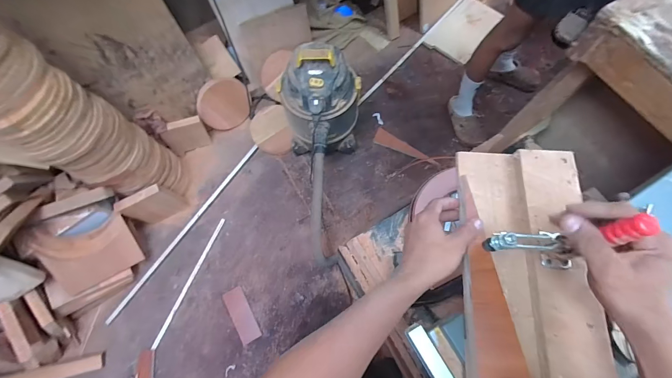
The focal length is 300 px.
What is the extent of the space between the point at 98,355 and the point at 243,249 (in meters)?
0.661

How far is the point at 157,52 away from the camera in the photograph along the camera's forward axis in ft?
3.684

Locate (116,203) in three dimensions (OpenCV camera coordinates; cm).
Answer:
(-83.6, 5.5, 115.5)

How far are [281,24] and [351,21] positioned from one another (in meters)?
0.423

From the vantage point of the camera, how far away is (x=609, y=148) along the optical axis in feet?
2.809

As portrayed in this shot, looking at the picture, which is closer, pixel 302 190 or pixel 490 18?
pixel 302 190

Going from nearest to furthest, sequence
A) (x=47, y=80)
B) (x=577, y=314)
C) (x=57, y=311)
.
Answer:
(x=577, y=314)
(x=47, y=80)
(x=57, y=311)

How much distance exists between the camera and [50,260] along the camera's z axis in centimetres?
99.3

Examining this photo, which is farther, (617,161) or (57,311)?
(57,311)

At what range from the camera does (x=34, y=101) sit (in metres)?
0.739

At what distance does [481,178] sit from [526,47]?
4.706 feet

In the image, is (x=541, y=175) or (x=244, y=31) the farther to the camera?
(x=244, y=31)

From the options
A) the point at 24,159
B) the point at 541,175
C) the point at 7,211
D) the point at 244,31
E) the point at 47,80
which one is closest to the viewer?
the point at 541,175

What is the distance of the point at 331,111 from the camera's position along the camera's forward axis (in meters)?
1.129

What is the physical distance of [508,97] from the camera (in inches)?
60.14

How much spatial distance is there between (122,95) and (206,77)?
322 millimetres

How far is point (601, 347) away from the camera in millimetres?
357

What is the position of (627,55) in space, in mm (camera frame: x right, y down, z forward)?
(578, -265, 601)

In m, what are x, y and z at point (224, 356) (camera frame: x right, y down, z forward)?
(-0.424, 0.639, 1.156)

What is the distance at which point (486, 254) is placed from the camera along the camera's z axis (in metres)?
0.395

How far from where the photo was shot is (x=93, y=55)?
111.5 cm

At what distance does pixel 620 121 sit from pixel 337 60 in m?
0.849

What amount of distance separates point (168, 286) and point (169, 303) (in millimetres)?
67
